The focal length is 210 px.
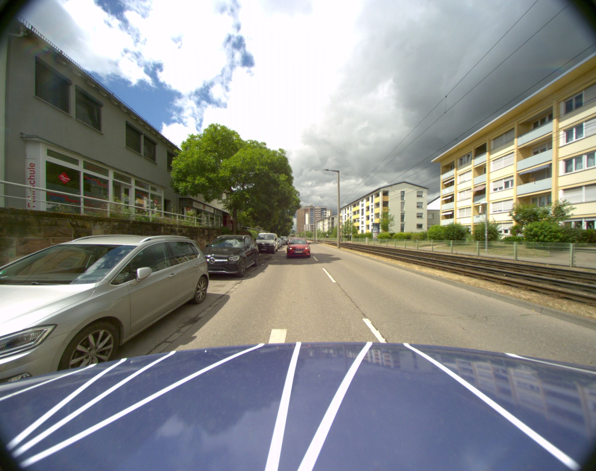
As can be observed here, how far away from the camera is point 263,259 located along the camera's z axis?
14.6m

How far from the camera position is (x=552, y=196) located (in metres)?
19.1

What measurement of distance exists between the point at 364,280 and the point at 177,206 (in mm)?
14783

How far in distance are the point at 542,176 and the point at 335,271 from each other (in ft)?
88.2

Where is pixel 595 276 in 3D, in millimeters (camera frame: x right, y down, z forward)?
(11216, 1465, 7924)

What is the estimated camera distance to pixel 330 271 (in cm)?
961

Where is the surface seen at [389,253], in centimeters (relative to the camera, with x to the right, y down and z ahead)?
(823, 143, 1905)

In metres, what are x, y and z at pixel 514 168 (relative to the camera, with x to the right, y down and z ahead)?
(23.89, -7.67, 23.28)

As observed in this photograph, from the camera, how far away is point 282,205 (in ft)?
54.5

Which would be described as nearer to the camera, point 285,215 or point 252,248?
point 252,248

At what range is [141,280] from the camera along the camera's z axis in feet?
9.93

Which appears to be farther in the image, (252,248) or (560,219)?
(560,219)

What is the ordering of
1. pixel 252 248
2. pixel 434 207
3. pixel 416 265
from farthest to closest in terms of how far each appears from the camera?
pixel 434 207, pixel 416 265, pixel 252 248

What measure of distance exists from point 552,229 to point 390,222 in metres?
30.2

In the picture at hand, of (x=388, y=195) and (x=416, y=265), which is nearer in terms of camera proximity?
(x=416, y=265)

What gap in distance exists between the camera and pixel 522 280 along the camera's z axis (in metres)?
7.68

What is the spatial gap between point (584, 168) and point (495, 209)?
901 cm

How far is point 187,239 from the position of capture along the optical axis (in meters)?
9.07

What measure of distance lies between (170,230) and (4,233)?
4477 mm

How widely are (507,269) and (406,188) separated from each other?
4786 cm

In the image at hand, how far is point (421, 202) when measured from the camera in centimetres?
5276

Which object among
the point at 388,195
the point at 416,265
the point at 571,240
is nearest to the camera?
the point at 416,265

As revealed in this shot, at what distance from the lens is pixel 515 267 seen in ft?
35.5
